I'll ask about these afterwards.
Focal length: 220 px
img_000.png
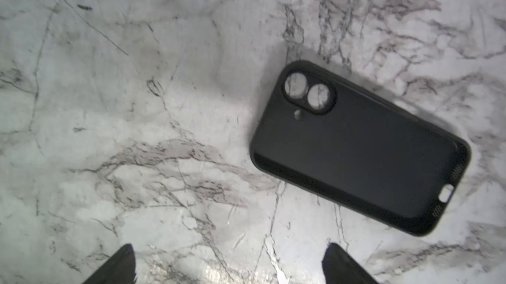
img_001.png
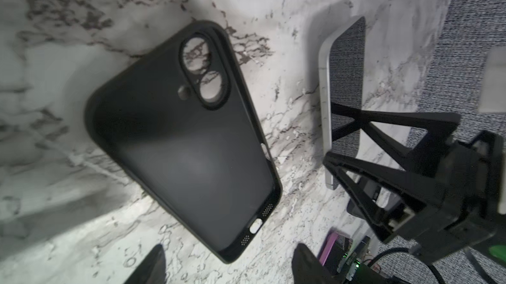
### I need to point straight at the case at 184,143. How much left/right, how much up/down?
0.023 m to the left, 0.029 m up

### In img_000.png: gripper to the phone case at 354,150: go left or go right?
Right

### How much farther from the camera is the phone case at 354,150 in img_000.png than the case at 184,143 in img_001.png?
0.036 m

